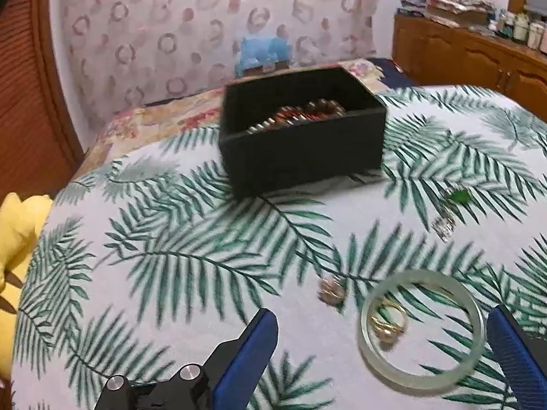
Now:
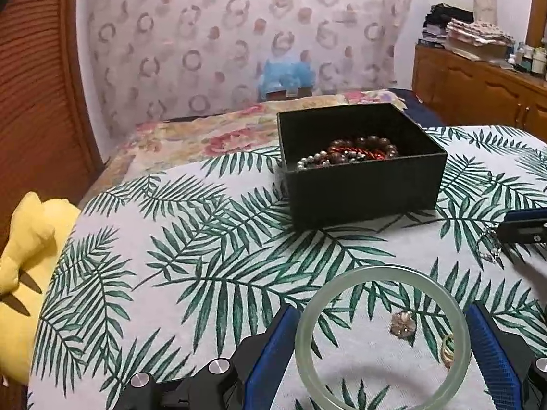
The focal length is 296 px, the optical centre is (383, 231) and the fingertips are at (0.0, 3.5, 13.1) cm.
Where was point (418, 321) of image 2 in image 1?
[350, 286]
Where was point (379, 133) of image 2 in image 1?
[328, 97]
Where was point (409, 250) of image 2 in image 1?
[348, 213]
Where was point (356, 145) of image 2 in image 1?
[306, 110]
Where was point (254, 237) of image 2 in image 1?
[198, 209]
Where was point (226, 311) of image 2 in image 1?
[167, 283]
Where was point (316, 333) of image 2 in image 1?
[245, 302]
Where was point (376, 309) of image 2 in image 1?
[306, 274]
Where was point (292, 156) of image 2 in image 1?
[239, 125]
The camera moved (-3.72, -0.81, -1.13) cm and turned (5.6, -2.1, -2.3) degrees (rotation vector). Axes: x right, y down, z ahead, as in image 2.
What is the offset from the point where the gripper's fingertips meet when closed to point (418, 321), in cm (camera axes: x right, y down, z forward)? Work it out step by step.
In image 1: (350, 286)
Lens distortion: small
Corrected for the turn = (350, 286) rotated by (-5.6, 2.1, 2.3) degrees = (358, 315)
Disparity in x = 358 - 418 = -60 px
Pixels from centre = 358 - 383 = -25 px
Depth = (focal length * move right - pixels from centre * move ahead) / disparity = (296 * (-3.72) - (-25) * (-1.13)) / (-60) = (-1101.12 - 28.25) / (-60) = -1129.37 / (-60) = 18.8 cm
Right of the camera ≈ 2.3 cm
Down from the camera ≈ 5.9 cm
Offset = (right, down, depth) - fingertips = (2.3, 5.9, 18.8) - (0.0, 3.5, 13.1) = (2.3, 2.4, 5.7) cm
Between the fingers? no
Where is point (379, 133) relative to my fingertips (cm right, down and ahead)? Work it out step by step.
In image 1: (328, 97)
Lens distortion: too large to triangulate
Depth ≈ 32.4 cm
Right of the camera ≈ -0.5 cm
Down from the camera ≈ -11.1 cm
Offset = (right, down, depth) - fingertips = (-0.5, -11.1, 32.4) - (0.0, 3.5, 13.1) = (-0.5, -14.6, 19.3) cm
Between the fingers? no
